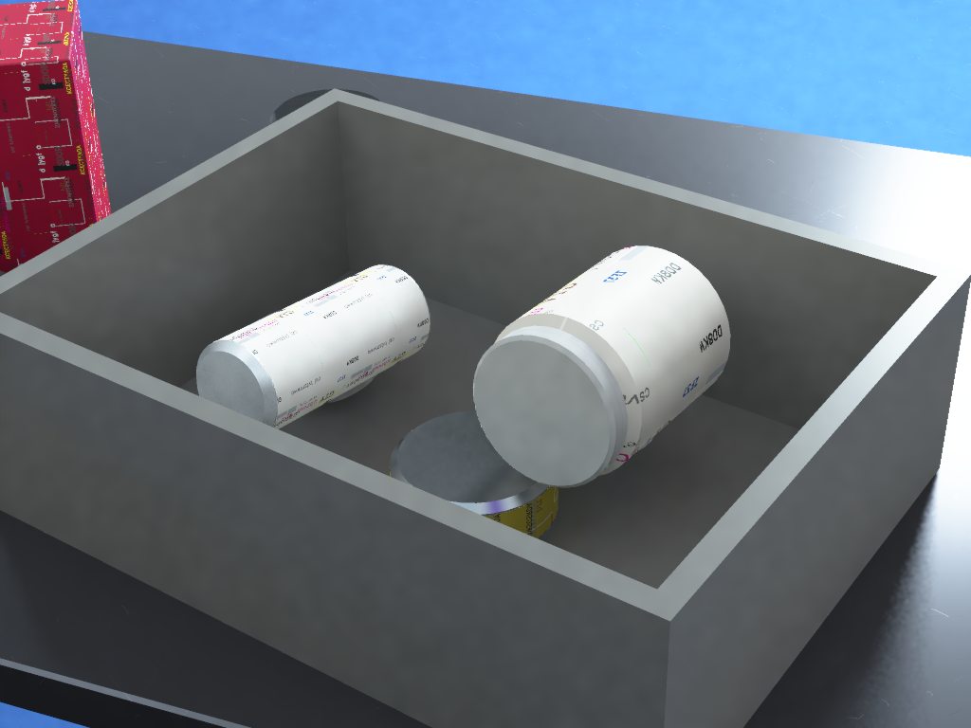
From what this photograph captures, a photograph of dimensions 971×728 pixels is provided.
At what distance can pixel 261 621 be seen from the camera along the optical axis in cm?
78.0

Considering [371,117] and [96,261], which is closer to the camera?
[96,261]

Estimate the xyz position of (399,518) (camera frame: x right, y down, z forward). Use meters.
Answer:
(-0.035, 0.063, 0.683)

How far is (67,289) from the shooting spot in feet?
2.82

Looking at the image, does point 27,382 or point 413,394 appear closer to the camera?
point 27,382

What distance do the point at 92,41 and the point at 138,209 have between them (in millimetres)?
549

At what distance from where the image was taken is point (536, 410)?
2.580ft

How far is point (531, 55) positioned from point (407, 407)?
2090mm

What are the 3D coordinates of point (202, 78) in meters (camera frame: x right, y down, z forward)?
(-0.222, -0.225, 1.323)

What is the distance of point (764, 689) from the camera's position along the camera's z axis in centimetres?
74.7

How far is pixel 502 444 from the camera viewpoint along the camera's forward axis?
80.7cm

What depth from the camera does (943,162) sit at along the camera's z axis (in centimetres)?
118.1

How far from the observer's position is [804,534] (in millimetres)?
725

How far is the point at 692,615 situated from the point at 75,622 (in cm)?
32.0

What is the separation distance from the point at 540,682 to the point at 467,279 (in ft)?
1.23

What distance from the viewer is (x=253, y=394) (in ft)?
2.68

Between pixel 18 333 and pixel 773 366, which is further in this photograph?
pixel 773 366
